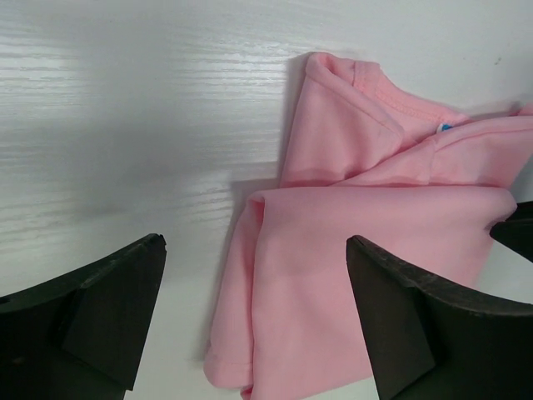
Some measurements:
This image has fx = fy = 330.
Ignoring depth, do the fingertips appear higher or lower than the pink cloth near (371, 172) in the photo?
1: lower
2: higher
1: lower
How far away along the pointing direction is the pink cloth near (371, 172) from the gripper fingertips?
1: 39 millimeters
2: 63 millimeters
2: 63 millimeters
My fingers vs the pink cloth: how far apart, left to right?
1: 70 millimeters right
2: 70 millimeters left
1: 70 millimeters right
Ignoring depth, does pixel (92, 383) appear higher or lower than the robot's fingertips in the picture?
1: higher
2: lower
2: lower
